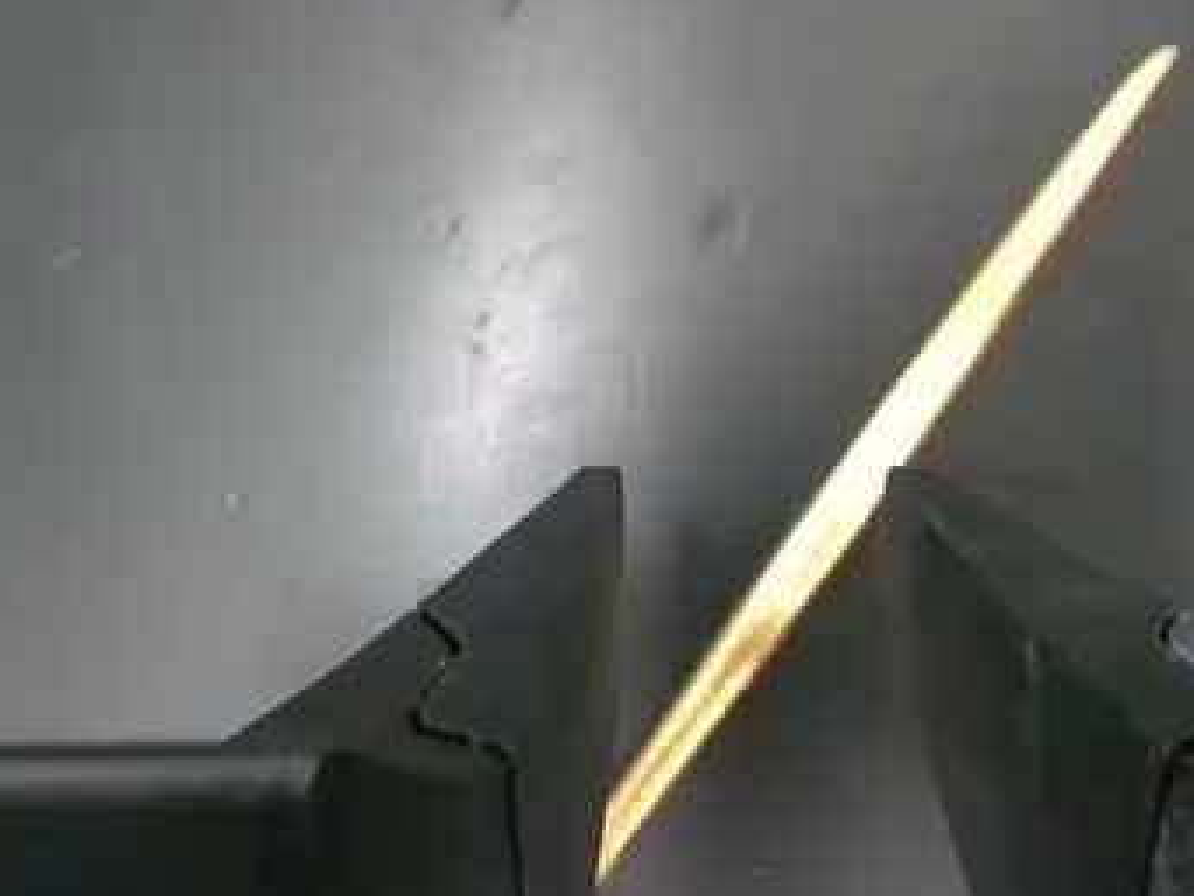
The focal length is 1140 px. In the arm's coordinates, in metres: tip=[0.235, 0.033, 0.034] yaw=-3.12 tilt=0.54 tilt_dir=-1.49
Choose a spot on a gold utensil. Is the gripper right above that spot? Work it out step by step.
Gold utensil: at (901, 439)
Spot straight below the gripper: (741, 525)
Offset right in the picture ~ 0.022 m
Offset up in the picture ~ 0.012 m
Picture right, in the arm's axes = (cos(yaw), sin(yaw)) = (cos(-3.12), sin(-3.12)) = (-1.000, -0.022)
Picture up, in the arm's axes = (-sin(yaw), cos(yaw)) = (0.022, -1.000)
Move = offset right * picture right + offset up * picture up = 0.022 * (-1.000, -0.022) + 0.012 * (0.022, -1.000) = (-0.022, -0.012) m
Goal = tip + move = (0.235, 0.033) + (-0.022, -0.012) = (0.213, 0.021) m
Distance to move = sqrt((-0.022)**2 + (-0.012)**2) = 0.025 m
Lined up (within 0.02 m)? 0.025 >= 0.02, so no
